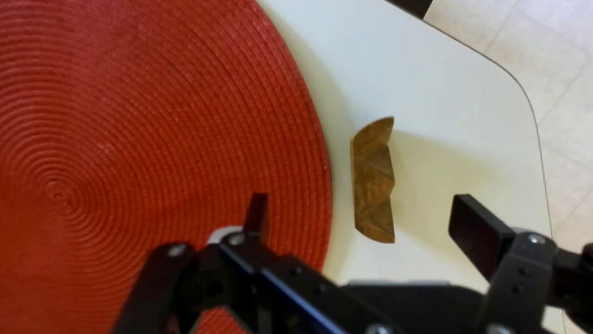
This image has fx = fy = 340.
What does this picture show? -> A small brown faceted object sits on a white tabletop beside a round red woven mat, with a black gripper in the foreground.
Tell me the distance from the viewpoint to pixel x=475, y=174. -> That's 209 mm.
Looking at this photo, what's the depth of the red placemat at pixel x=185, y=116? -> 217 mm from the camera.
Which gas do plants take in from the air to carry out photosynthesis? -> Plants take in carbon dioxide for photosynthesis.
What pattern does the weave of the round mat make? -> The weave forms concentric rings spiraling out from the center.
Depth reading at pixel x=278, y=70? -> About 202 mm from the camera.
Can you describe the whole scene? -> A white table with a rounded corner holds a large red woven mat on the left and a small brown, angular object next to it. The black jaws of a gripper reach in from the bottom of the view. Pale flooring that looks like tile is visible past the table's edge on the right.
